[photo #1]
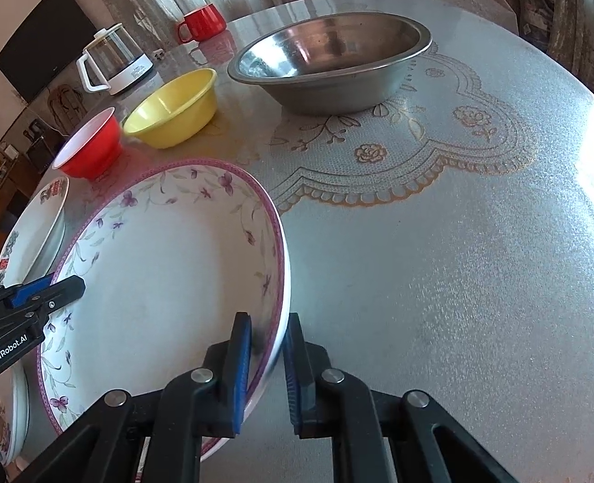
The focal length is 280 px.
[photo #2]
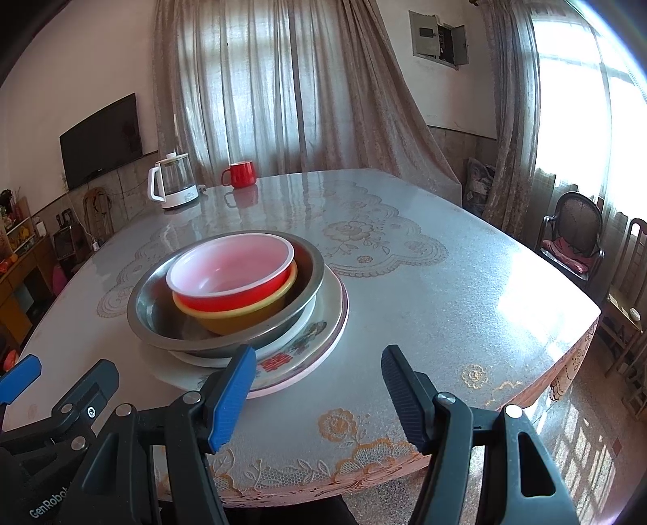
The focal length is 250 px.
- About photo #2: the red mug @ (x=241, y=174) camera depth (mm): 755
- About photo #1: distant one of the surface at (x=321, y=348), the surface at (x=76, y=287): surface at (x=76, y=287)
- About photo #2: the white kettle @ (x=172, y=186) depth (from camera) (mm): 646
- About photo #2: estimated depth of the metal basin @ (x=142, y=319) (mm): 159
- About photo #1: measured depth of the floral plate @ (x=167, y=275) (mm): 163
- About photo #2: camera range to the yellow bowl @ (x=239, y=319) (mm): 176
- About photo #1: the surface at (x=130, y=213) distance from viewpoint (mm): 193
